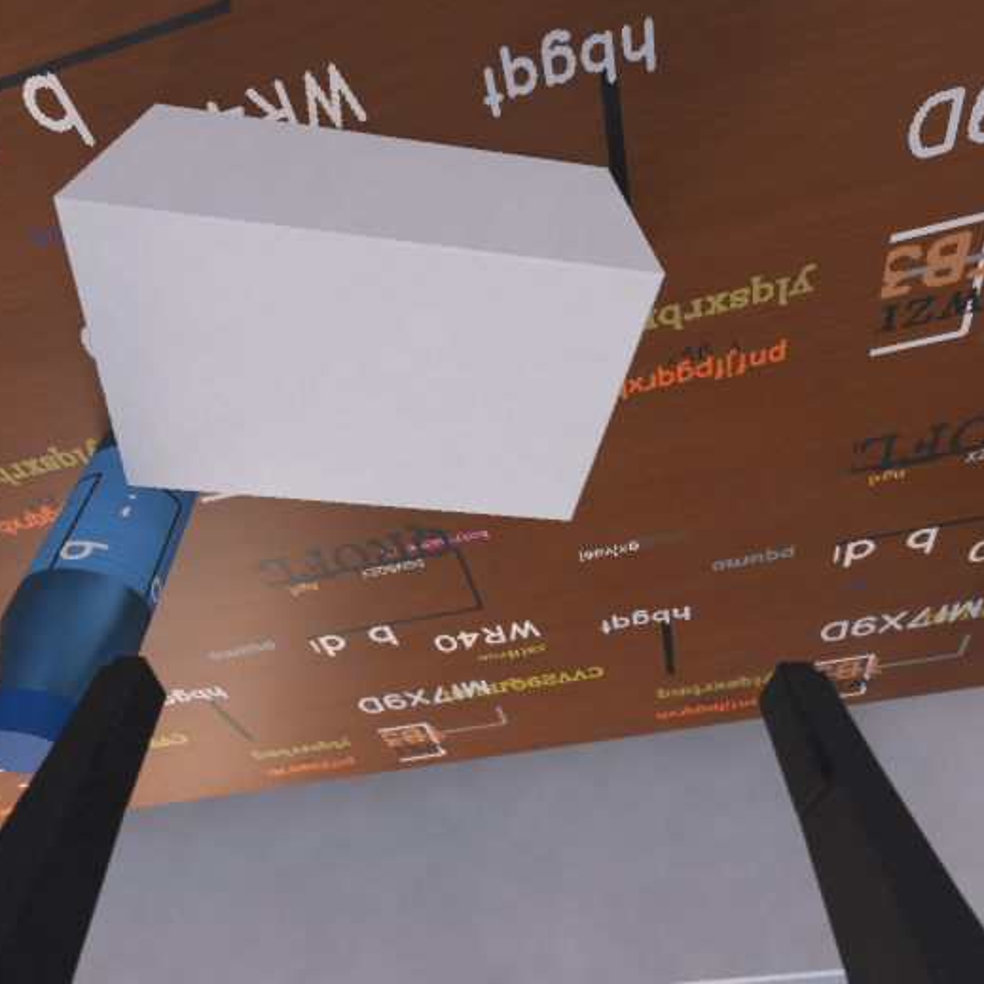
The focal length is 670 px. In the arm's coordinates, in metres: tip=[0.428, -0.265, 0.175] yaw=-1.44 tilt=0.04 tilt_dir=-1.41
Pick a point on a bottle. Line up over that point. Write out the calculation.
Bottle: pixel (76, 607)
Where the gripper would land: (451, 384)
Offset right in the picture ~ -0.123 m
Offset up in the picture ~ -0.075 m
Picture right, in the arm's axes = (cos(yaw), sin(yaw)) = (cos(-1.44), sin(-1.44)) = (0.130, -0.991)
Picture up, in the arm's axes = (-sin(yaw), cos(yaw)) = (0.991, 0.130)
Move = offset right * picture right + offset up * picture up = -0.123 * (0.130, -0.991) + (-0.075) * (0.991, 0.130) = (-0.090, 0.112) m
Target = tip + move = (0.428, -0.265) + (-0.090, 0.112) = (0.338, -0.153) m
Length of the move = sqrt((-0.090)**2 + 0.112**2) = 0.144 m
Already lined up (within 0.02 m)? 0.144 >= 0.02, so no
